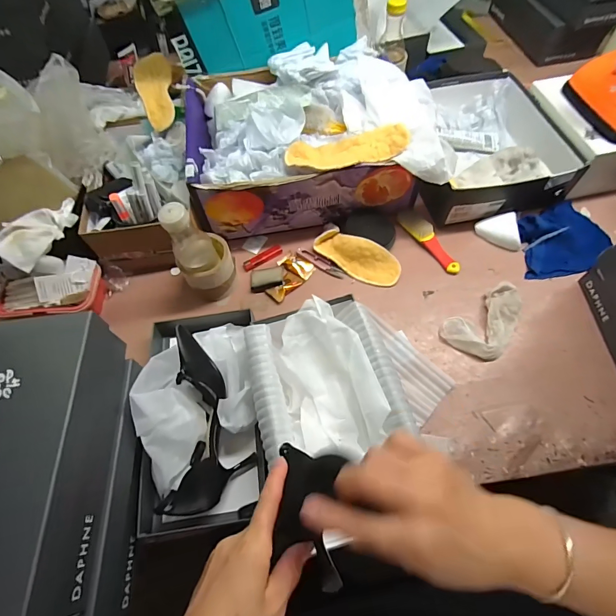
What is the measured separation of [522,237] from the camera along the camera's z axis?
68.0 cm

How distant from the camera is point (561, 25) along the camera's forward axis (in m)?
0.84

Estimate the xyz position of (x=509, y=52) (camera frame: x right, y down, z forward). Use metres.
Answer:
(0.570, -0.722, 1.047)

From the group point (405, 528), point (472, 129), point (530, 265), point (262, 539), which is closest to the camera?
point (405, 528)

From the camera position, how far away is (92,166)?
2.202 feet

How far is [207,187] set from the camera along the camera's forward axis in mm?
596

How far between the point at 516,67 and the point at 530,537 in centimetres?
123.9

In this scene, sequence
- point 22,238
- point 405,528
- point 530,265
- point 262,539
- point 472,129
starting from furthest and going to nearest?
1. point 472,129
2. point 530,265
3. point 22,238
4. point 262,539
5. point 405,528

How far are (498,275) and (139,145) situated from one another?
28.83 inches

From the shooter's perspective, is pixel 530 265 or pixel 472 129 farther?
pixel 472 129

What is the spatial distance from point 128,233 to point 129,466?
37.8 cm

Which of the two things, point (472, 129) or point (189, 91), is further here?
point (472, 129)

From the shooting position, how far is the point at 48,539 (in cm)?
33.4

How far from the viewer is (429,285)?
660 mm

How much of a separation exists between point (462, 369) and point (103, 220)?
648 millimetres

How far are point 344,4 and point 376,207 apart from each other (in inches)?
14.41

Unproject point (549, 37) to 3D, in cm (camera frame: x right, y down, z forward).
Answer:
(57.4, -64.2, 87.9)

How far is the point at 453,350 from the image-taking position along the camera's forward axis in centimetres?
59.8

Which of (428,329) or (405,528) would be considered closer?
(405,528)

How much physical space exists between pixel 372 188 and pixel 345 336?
298 millimetres

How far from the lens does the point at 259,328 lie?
20.81 inches

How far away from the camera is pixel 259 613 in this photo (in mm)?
260

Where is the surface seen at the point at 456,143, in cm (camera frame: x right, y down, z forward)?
(32.0, -35.4, 79.6)
